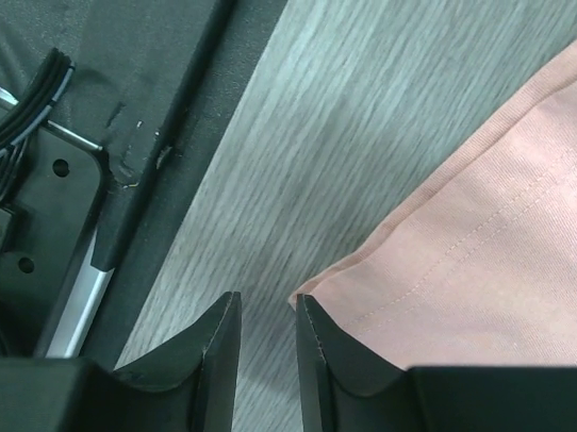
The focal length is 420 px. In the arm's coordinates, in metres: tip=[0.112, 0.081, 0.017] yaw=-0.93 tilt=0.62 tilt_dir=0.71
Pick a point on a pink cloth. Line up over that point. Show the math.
Pink cloth: at (488, 270)
Going straight down, the gripper lands at: (267, 294)
Gap right in the picture ≈ 0.081 m
Gap up in the picture ≈ 0.012 m
Picture right, in the arm's axes = (cos(yaw), sin(yaw)) = (cos(-0.93), sin(-0.93)) = (0.598, -0.802)
Picture up, in the arm's axes = (-sin(yaw), cos(yaw)) = (0.802, 0.598)
Move = gap right × picture right + gap up × picture up = 0.081 × (0.598, -0.802) + 0.012 × (0.802, 0.598) = (0.058, -0.058) m
Goal = tip + move = (0.112, 0.081) + (0.058, -0.058) = (0.170, 0.023) m
Distance to move = √(0.058² + (-0.058)²) = 0.082 m
Lined up already (within 0.02 m)? 0.082 ≥ 0.02, so no
